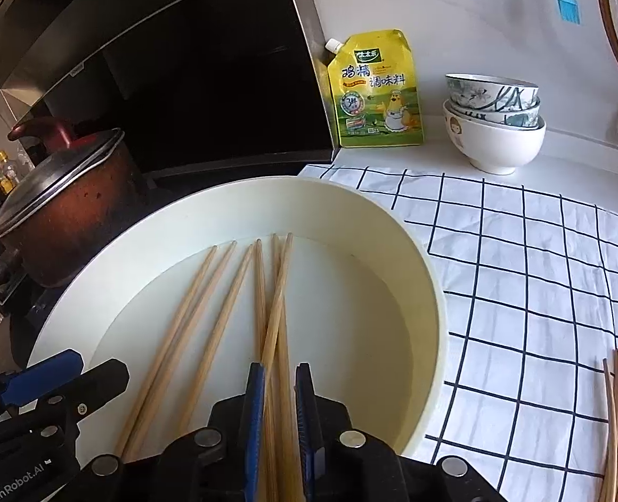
checked cloth pixel: (543, 283)
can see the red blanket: No
the basin @ (436, 311) camera range: 5.6 inches
